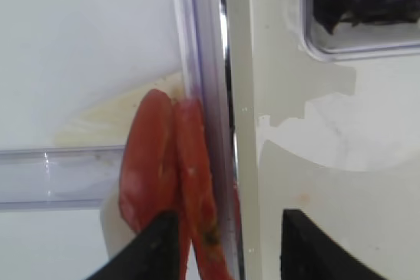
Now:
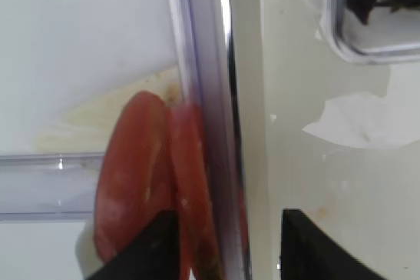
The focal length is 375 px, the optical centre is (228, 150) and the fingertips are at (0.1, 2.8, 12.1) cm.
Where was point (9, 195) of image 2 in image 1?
[28, 185]
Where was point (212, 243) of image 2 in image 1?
[211, 206]
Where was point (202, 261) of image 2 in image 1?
[203, 221]
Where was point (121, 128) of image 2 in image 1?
[139, 117]
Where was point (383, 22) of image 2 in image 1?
[346, 33]
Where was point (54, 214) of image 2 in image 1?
[70, 202]
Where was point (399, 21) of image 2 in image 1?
[359, 32]
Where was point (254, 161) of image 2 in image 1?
[246, 153]
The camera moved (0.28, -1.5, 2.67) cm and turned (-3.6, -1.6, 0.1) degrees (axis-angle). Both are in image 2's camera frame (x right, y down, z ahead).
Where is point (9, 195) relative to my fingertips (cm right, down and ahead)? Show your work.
In image 1: (28, 185)
Lens distortion: small
Corrected for the turn = (28, 185) rotated by (3.6, 1.6, -0.1) degrees = (42, 161)
Shift in y = 161 - 195 = -34 px
Pixels from centre = 161 - 150 = 11 px
Depth = (focal length * move down - pixels from centre * move ahead) / shift = (375 * (-1.5) - 11 * 2.67) / (-34) = (-562.5 - 29.37) / (-34) = -591.87 / (-34) = 17.4 cm
Right of the camera ~ -10.0 cm
Down from the camera ~ 2.0 cm
Offset = (right, down, depth) - fingertips = (-10.0, 2.0, 17.4) - (0.1, 2.8, 12.1) = (-10.1, -0.8, 5.3) cm
If I closed now, would that point be between the fingertips? no
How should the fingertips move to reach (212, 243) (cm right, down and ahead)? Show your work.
In image 1: (211, 206)
Lens distortion: small
Corrected for the turn = (211, 206) rotated by (3.6, 1.6, -0.1) degrees = (222, 182)
Shift in y = 182 - 243 = -61 px
Pixels from centre = 182 - 150 = 32 px
Depth = (focal length * move down - pixels from centre * move ahead) / shift = (375 * (-1.5) - 32 * 2.67) / (-61) = (-562.5 - 85.44) / (-61) = -647.94 / (-61) = 10.6 cm
Right of the camera = (x - centre x) * depth / focal length = (212 - 228) * 10.6 / 375 = -0.5 cm
Down from the camera = (y - centre y) * depth / focal length = (243 - 150) * 10.6 / 375 = 2.6 cm
Offset = (right, down, depth) - fingertips = (-0.5, 2.6, 10.6) - (0.1, 2.8, 12.1) = (-0.6, -0.2, -1.5) cm
If I closed now, would that point be between the fingertips? yes
